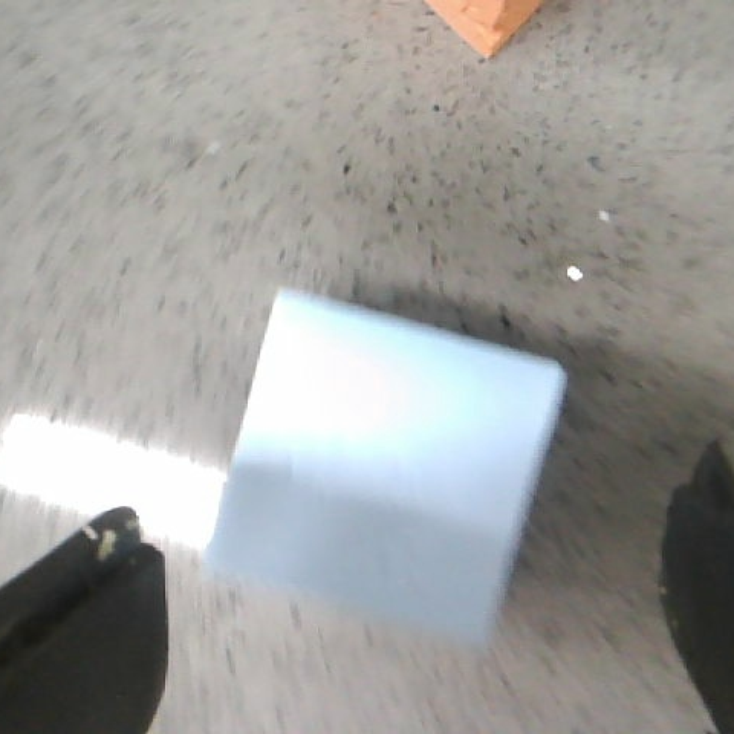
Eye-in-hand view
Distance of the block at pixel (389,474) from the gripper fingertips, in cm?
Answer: About 2.9 cm.
